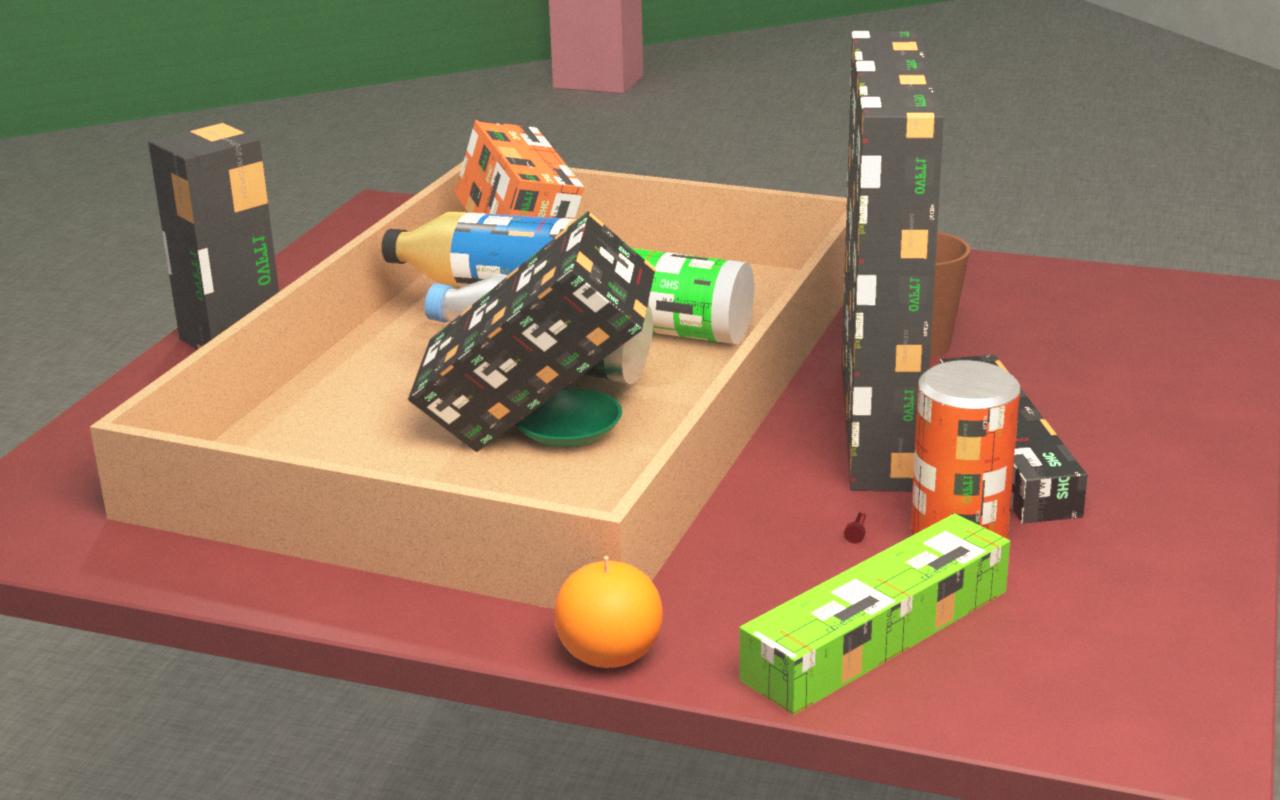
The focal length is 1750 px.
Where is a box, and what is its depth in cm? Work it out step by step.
Position in the image: (871, 612)
Endpoints: (850, 569), (898, 653)
Size in pixels = sqrt((898 - 850)^2 + (653 - 569)^2) = 97 px
Actual size ≈ 5.9 cm
Depth = focal length * actual size / size in pixels = 1750 * 5.9 / 97 = 106.4 cm
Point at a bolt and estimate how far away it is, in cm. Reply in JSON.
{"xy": [855, 529], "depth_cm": 119.7}
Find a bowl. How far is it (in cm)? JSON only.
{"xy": [572, 418], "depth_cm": 136.4}
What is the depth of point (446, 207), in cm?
166.7
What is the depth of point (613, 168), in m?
3.978
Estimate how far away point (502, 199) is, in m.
1.512
